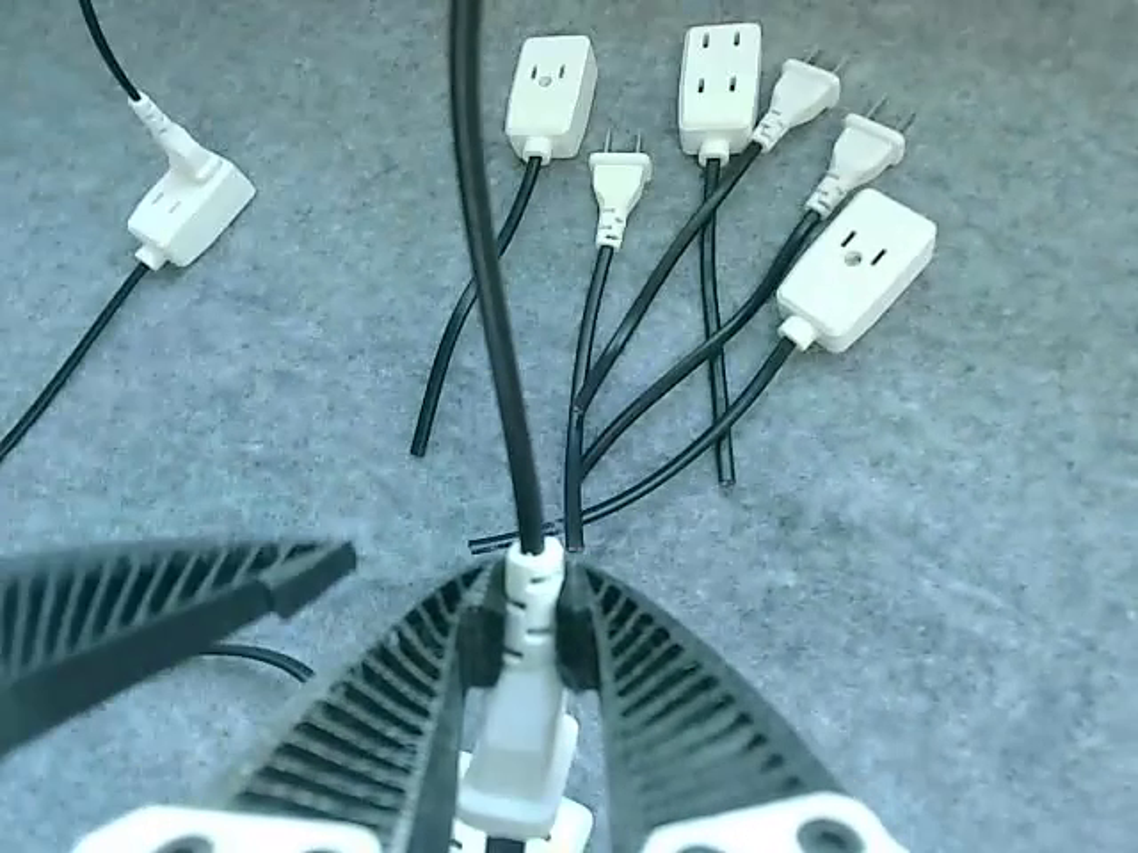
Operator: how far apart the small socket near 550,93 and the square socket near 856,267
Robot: 143 mm.
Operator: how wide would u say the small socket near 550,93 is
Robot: 33 mm.
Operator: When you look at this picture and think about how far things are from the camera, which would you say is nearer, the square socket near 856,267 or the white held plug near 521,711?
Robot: The white held plug.
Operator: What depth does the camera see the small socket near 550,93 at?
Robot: 319 mm.
